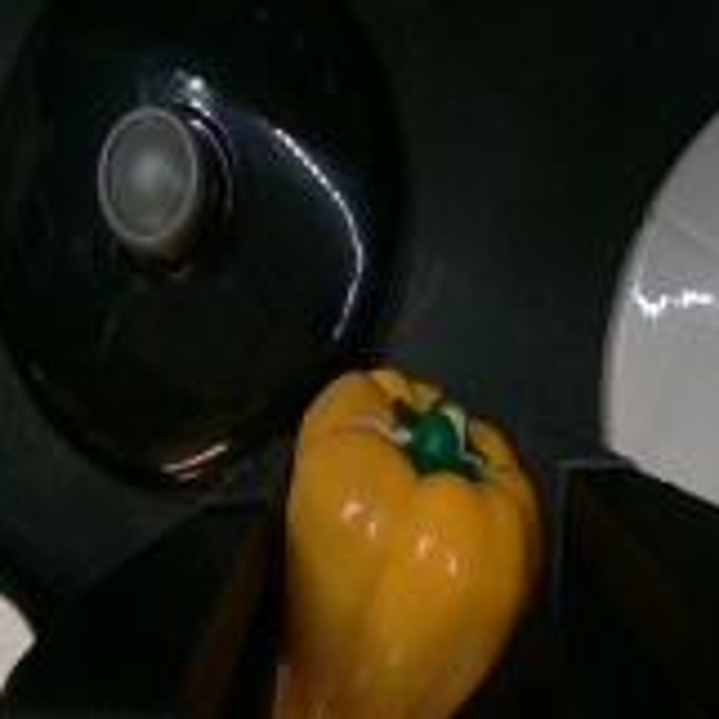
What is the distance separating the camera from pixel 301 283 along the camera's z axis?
0.556 ft

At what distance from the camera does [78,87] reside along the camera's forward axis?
173mm

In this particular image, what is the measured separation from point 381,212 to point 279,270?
27mm

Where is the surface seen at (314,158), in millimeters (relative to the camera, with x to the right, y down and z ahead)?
(-11, -36, 170)

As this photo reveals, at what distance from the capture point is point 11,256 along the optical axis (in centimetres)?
17.7

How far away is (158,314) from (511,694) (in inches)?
4.37

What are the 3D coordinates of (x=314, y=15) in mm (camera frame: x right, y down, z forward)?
(-11, -64, 174)

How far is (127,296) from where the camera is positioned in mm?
170

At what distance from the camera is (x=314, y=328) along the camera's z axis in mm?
169

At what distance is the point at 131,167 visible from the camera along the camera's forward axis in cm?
15.9

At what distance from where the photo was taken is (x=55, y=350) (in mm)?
176

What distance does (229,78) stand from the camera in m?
0.170

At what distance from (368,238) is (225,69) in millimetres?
46

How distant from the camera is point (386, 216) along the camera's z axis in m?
0.174

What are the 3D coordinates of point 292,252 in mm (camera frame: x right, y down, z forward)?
(-16, -19, 169)
